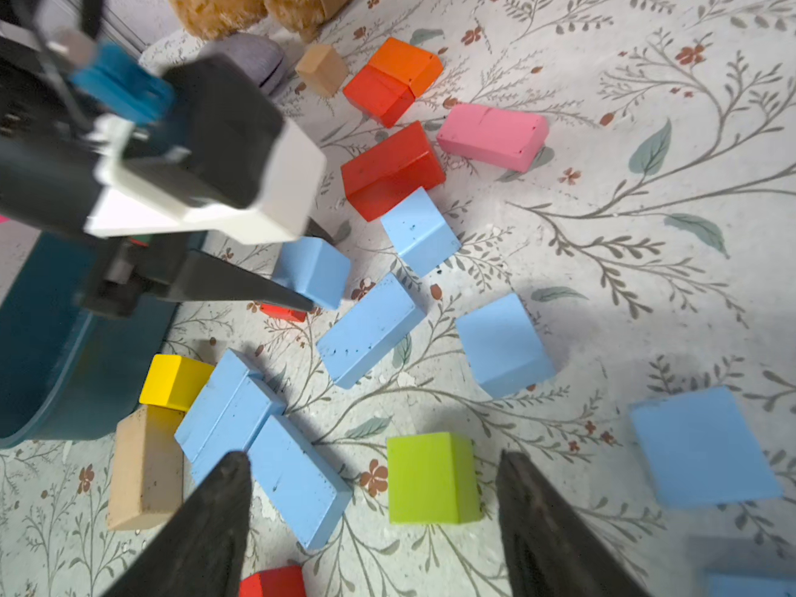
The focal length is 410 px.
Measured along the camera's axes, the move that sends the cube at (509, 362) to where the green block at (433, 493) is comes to 3.2 cm to the left, 4.6 cm down and 0.7 cm back.
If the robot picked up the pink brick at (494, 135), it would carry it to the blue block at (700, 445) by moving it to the right in the frame.
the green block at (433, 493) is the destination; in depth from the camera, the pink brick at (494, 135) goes closer
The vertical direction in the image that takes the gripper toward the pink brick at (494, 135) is up.
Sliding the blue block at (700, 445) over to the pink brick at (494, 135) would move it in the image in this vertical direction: up.
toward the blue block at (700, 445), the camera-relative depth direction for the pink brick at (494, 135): closer
